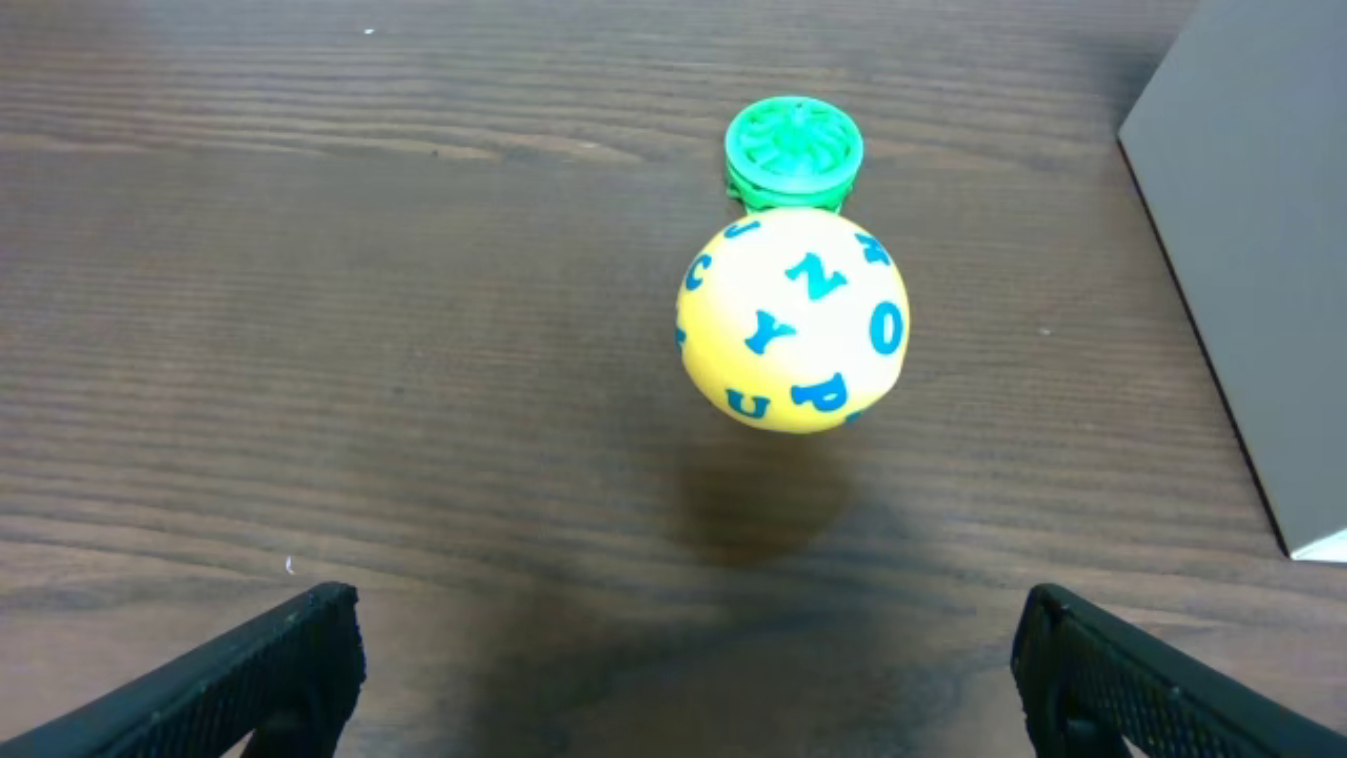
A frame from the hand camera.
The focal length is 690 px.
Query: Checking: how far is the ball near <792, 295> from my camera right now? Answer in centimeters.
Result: 16.8 cm.
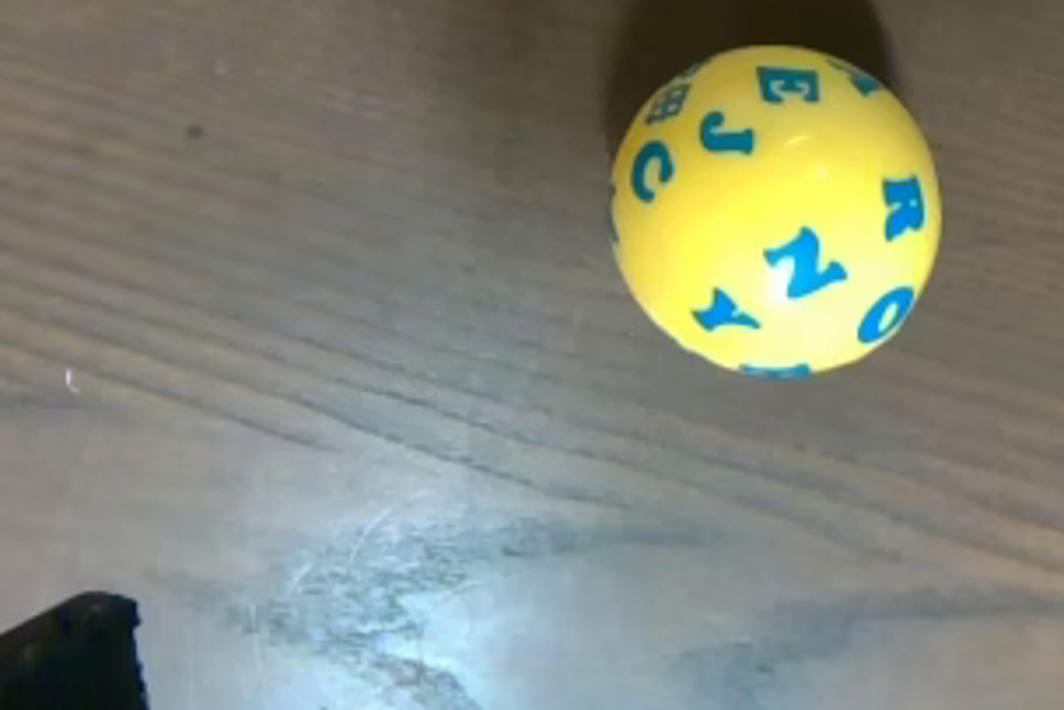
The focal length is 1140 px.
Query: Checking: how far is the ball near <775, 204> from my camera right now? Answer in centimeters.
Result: 20.0 cm.
